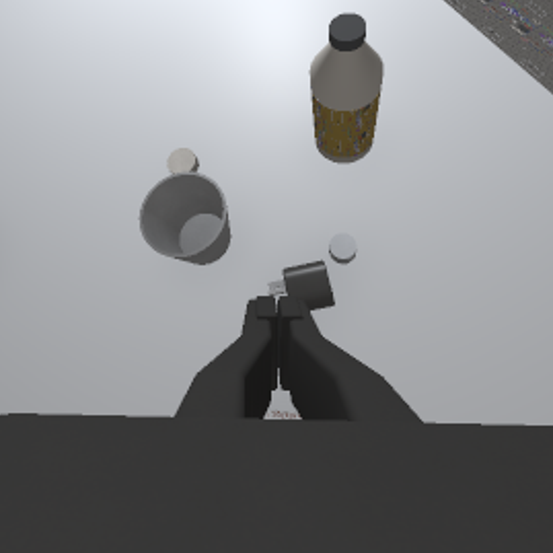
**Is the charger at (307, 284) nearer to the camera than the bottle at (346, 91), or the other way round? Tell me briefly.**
It looks like the bottle is nearer.

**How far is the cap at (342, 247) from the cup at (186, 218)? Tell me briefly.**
Estimated: 17.9 cm.

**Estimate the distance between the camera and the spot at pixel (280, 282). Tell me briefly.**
Roughly 48.5 cm from the viewpoint.

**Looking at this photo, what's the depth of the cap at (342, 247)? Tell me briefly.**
Estimated at 47.2 cm.

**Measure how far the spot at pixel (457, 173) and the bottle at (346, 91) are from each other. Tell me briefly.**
About 18.3 cm apart.

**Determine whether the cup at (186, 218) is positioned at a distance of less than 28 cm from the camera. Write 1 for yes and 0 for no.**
0

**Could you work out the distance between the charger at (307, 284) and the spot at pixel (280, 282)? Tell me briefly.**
About 3.8 cm.

